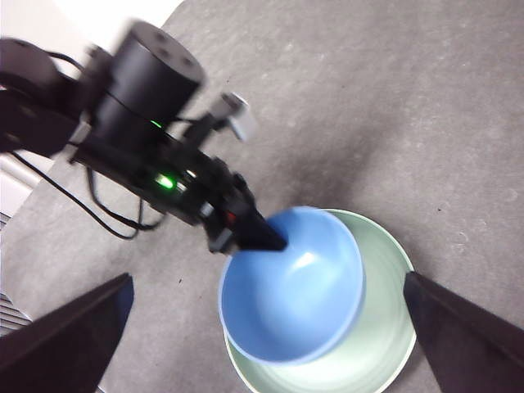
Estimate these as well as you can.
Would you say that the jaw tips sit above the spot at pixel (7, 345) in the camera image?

Yes.

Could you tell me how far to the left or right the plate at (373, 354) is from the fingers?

Probably 9.4 cm to the right.

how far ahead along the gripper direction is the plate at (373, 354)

Close to 15.6 cm.

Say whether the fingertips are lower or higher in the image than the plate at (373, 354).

In the image, the fingertips appear higher than the plate at (373, 354).

